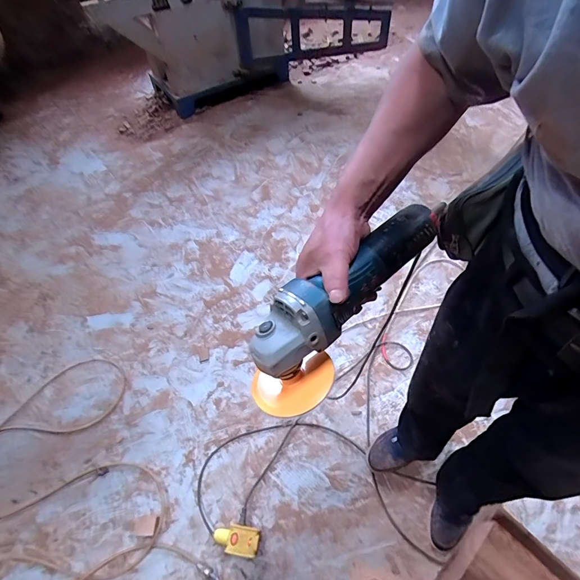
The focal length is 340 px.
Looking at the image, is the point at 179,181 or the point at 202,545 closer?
the point at 202,545

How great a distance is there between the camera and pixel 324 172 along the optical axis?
1.861m

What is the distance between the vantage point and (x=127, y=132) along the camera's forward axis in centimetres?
207.1

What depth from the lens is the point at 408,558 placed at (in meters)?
0.905

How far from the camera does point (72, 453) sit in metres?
1.090

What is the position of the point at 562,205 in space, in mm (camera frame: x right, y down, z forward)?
(207, -64, 262)

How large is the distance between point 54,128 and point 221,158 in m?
1.046

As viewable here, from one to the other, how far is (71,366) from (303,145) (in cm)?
160.5

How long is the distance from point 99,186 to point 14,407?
44.87 inches

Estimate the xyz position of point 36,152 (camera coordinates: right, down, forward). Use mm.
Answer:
(-1416, -771, 1928)

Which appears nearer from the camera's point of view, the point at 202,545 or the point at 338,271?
the point at 338,271

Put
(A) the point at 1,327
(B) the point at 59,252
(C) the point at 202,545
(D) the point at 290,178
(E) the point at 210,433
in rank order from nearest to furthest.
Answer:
1. (C) the point at 202,545
2. (E) the point at 210,433
3. (A) the point at 1,327
4. (B) the point at 59,252
5. (D) the point at 290,178

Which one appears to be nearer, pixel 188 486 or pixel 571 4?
pixel 571 4

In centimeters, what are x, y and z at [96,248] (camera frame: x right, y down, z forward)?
(-89.1, -19.3, 158.7)

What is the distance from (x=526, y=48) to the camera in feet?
0.711

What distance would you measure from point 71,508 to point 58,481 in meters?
0.096

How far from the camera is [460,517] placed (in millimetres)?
925

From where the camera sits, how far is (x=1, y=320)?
1403 mm

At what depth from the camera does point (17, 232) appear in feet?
5.420

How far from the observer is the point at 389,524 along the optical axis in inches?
38.19

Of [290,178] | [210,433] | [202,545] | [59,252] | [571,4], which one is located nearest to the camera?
[571,4]

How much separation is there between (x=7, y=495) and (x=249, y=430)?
73.4 cm

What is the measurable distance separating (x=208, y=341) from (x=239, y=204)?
2.484 ft
